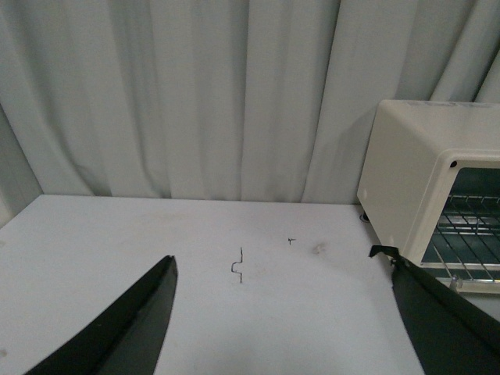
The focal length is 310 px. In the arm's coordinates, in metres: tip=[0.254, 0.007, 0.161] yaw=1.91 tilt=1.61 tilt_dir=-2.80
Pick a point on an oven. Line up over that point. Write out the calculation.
Oven: pixel (413, 179)
Going straight down, the gripper lands: below the image
Gap right in the image ≈ 0.184 m
Gap up in the image ≈ 0.246 m
Image right, in the arm's axes = (cos(yaw), sin(yaw)) = (cos(1.91), sin(1.91)) = (-0.333, 0.943)
Image up, in the arm's axes = (-sin(yaw), cos(yaw)) = (-0.943, -0.333)
Move = gap right * image right + gap up * image up = 0.184 * (-0.333, 0.943) + 0.246 * (-0.943, -0.333) = (-0.293, 0.092) m
Target = tip + move = (0.254, 0.007) + (-0.293, 0.092) = (-0.039, 0.099) m
Distance to move = sqrt((-0.293)^2 + 0.092^2) = 0.307 m
Lined up before moving (within 0.02 m)? 0.307 >= 0.02, so no
